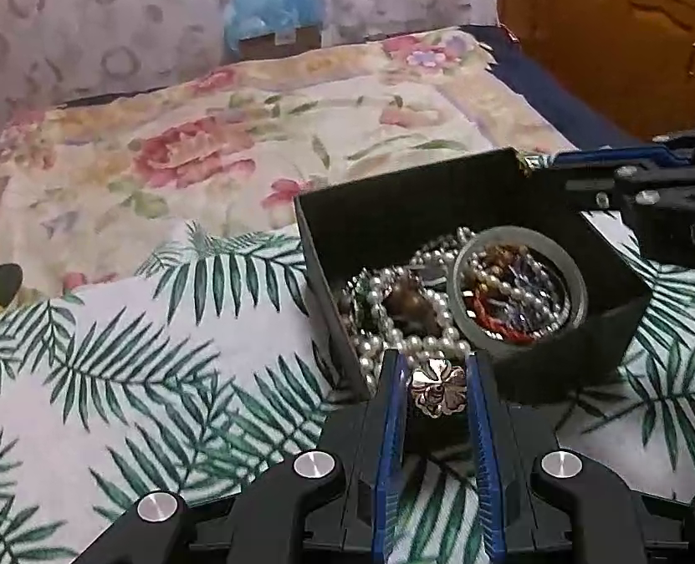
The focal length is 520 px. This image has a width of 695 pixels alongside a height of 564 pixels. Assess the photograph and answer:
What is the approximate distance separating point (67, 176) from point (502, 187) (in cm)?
101.2

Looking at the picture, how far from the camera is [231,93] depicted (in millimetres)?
1181

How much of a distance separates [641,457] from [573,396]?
46 mm

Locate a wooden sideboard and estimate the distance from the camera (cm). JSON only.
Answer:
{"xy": [672, 38], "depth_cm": 115.4}

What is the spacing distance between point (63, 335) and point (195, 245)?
0.403 m

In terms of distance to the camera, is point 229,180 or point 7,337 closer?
point 7,337

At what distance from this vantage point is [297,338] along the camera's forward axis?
0.883 feet

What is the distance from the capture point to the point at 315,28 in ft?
5.794

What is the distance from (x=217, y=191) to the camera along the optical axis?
0.888 metres

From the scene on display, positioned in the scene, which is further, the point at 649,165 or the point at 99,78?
the point at 99,78

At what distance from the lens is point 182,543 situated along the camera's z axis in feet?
0.228

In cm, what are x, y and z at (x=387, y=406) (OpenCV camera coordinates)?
(0.8, 2.5, 10.1)

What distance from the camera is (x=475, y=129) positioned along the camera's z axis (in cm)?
97.1

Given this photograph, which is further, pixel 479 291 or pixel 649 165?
pixel 479 291

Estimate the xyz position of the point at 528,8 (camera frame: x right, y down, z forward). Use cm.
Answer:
(70.9, -111.5, 178.6)

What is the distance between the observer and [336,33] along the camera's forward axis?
191.3 cm

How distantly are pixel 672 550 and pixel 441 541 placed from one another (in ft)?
0.468

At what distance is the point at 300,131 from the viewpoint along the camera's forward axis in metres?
1.021
